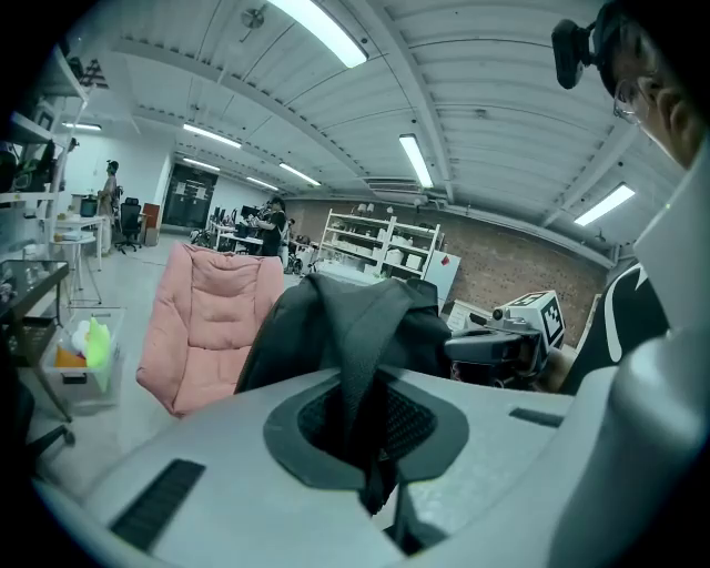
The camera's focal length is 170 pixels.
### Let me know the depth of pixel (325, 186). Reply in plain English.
The camera is 495 centimeters from pixel (325, 186).

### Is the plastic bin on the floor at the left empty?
No, the bin has brightly coloured things in it.

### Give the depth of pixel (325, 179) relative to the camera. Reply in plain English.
I'd estimate 446 centimeters.

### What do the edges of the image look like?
Dark and curved, with fisheye distortion.

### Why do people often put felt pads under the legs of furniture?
Felt pads help keep furniture legs from scratching the floor.

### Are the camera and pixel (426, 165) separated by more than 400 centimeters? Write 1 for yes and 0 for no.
0

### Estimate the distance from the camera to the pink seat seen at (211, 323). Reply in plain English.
I'd estimate 70 centimeters.

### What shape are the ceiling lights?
The ceiling lights are long, narrow rectangles.

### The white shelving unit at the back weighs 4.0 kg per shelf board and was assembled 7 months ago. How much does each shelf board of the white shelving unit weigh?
4.0 kg

